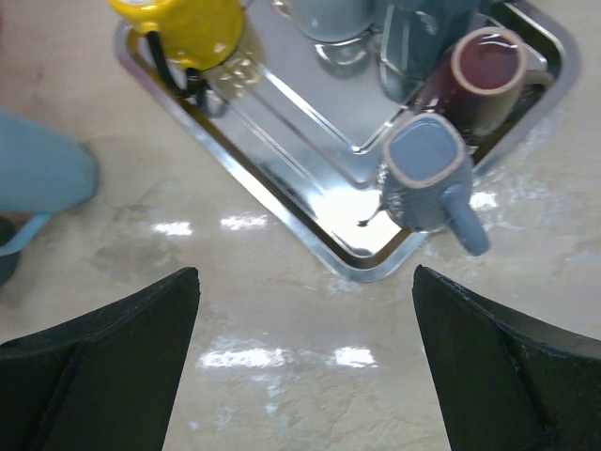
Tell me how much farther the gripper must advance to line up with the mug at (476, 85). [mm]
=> 123 millimeters.
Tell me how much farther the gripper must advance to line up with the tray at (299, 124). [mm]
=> 199 millimeters.
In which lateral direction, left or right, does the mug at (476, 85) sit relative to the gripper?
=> Right.
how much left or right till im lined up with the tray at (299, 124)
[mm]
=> 7 millimeters left.
